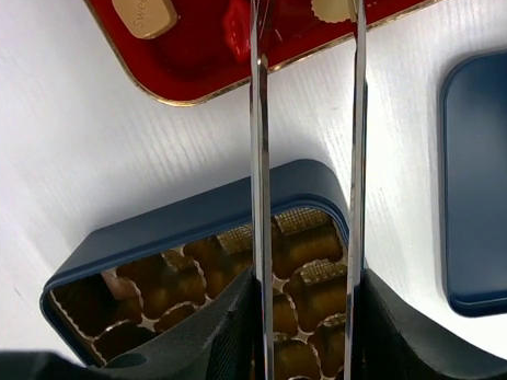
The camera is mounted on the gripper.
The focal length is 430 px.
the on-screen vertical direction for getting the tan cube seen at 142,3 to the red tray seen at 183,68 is down
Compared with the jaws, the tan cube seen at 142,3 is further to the left in the image.
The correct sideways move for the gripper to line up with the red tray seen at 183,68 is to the left.
